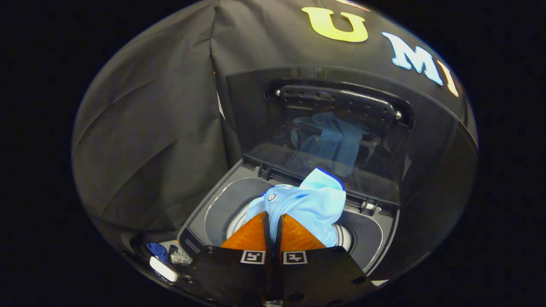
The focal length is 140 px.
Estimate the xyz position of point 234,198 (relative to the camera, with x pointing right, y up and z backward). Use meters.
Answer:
(-0.099, -0.107, -0.305)

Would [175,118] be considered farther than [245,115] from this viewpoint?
Yes

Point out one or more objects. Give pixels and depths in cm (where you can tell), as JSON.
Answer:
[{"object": "washing machine drum", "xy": [239, 221]}, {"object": "open washing machine", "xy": [200, 213], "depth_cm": 26.9}, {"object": "light blue shirt", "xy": [313, 204]}]

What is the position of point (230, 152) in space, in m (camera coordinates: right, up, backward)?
(-0.271, 0.042, -0.788)

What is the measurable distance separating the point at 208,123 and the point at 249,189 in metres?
0.477

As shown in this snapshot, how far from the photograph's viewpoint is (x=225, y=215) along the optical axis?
0.927 feet

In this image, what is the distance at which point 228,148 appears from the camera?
76.1 centimetres

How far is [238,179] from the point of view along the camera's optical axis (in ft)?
1.034

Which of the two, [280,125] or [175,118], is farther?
[175,118]

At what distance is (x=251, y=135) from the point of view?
27.8cm

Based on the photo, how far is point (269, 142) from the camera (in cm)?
27.9

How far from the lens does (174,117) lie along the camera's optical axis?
0.463 metres

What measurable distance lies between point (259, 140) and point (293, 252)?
0.246 m

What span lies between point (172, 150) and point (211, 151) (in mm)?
207

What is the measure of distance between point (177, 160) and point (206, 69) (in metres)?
0.517

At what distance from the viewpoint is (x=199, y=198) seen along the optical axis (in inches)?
26.69

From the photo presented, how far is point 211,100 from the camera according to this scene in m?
0.562
